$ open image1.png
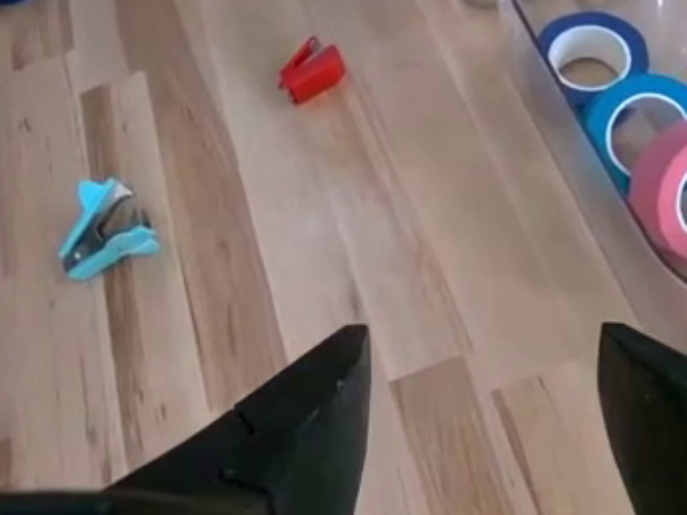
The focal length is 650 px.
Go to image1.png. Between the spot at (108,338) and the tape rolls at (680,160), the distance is 297 millimetres.
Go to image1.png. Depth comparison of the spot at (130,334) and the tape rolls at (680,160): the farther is the spot at (130,334).
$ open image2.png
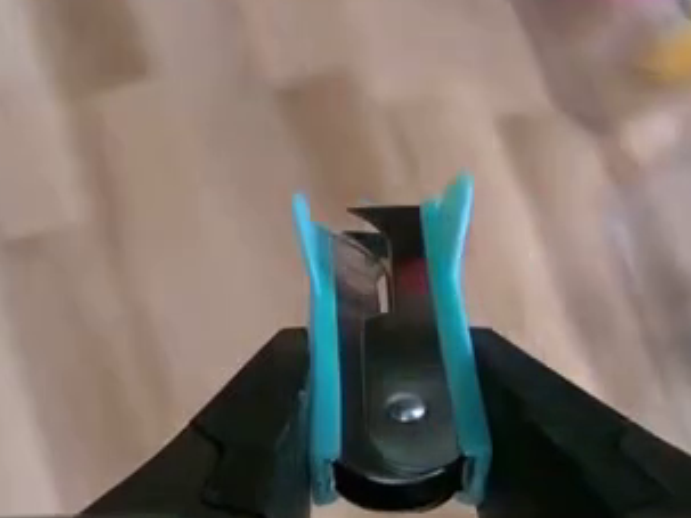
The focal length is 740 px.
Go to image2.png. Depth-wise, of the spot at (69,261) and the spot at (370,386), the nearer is the spot at (370,386).
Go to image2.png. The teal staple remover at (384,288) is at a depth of 115 millimetres.
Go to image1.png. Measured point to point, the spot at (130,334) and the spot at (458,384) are 176 millimetres apart.
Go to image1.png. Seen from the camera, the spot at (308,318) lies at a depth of 340 millimetres.
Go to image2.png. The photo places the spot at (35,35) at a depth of 303 millimetres.
